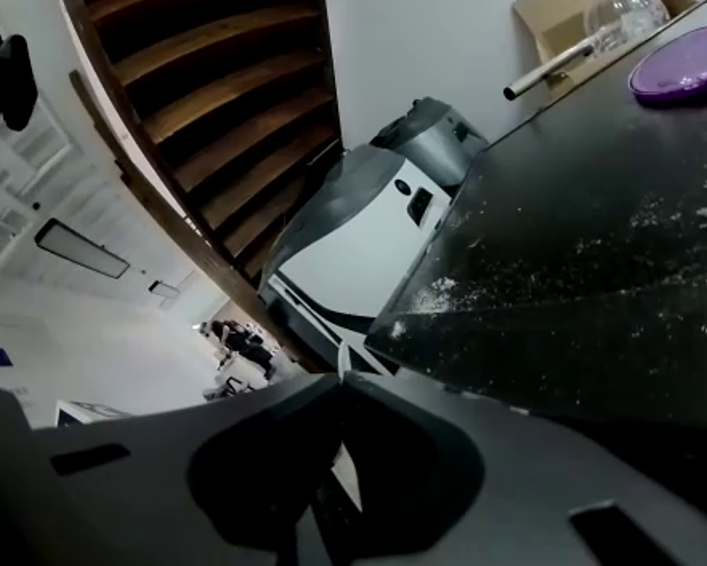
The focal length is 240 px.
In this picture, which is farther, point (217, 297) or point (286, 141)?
point (217, 297)

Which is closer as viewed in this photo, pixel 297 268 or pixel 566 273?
pixel 566 273

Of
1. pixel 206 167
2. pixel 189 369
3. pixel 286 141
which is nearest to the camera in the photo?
pixel 206 167

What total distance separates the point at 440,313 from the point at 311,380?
0.531ft

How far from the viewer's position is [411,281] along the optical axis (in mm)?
330

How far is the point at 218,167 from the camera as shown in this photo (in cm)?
102.4

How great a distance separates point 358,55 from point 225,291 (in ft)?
5.550

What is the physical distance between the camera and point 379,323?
1.032 feet

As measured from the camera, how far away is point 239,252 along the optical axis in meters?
1.452

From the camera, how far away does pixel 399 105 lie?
125.8 cm

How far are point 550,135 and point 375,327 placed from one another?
38.5 centimetres

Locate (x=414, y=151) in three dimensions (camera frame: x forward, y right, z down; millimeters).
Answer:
(915, 263, -548)

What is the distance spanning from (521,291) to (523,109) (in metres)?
1.392

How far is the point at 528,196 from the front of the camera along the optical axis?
9.12 inches

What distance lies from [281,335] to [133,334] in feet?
8.062

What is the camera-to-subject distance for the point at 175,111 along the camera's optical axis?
744mm

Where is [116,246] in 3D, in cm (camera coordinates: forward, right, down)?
(192.1, -254.1, -32.4)

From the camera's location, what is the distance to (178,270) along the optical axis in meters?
3.816

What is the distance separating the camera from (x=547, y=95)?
795 mm

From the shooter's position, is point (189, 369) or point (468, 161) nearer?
point (468, 161)

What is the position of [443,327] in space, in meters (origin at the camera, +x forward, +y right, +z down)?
(0.211, 0.080, 0.041)

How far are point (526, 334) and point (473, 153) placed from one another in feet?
3.558

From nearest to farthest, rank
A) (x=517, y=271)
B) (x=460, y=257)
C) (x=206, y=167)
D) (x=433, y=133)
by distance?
1. (x=517, y=271)
2. (x=460, y=257)
3. (x=433, y=133)
4. (x=206, y=167)
